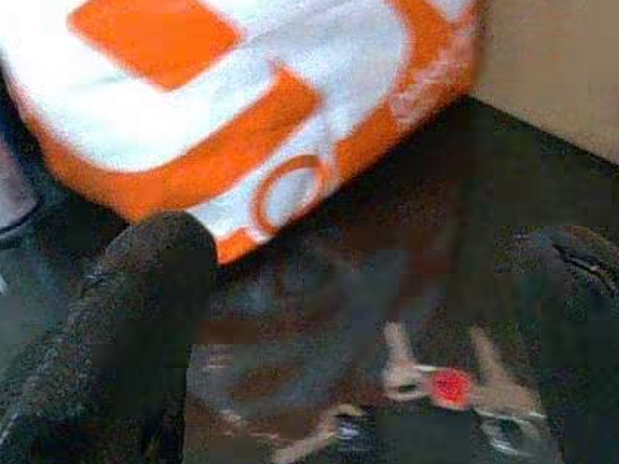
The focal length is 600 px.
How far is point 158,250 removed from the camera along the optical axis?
83 mm

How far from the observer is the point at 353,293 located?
0.355 metres

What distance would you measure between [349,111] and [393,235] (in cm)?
8.5

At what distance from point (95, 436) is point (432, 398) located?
0.849 ft

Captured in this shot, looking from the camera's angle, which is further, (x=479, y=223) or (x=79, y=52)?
(x=479, y=223)

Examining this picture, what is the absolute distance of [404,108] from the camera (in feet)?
1.262

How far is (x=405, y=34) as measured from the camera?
1.142 feet

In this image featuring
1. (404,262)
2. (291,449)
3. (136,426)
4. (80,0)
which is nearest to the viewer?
(136,426)

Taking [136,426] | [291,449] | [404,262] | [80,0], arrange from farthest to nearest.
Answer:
[404,262] > [291,449] > [80,0] > [136,426]

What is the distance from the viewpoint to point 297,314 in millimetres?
350

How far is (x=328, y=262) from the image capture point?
0.374m

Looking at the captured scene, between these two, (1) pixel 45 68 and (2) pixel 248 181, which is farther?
(2) pixel 248 181

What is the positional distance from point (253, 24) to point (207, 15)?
23 millimetres

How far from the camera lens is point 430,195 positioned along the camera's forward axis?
40.0 cm

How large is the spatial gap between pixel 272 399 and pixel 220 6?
0.195m

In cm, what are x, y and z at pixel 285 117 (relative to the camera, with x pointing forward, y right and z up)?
(32.1, -1.3, 6.2)

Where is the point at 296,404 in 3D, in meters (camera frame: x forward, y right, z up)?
(0.310, -0.007, -0.087)

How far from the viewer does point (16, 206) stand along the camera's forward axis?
1.299 ft

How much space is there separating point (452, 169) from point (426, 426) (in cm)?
18.8

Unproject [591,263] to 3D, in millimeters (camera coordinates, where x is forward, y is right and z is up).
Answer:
(82, 38, -4)

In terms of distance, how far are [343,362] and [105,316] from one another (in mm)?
265

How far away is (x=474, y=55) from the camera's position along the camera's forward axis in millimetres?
421

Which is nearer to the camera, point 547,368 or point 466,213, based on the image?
point 547,368
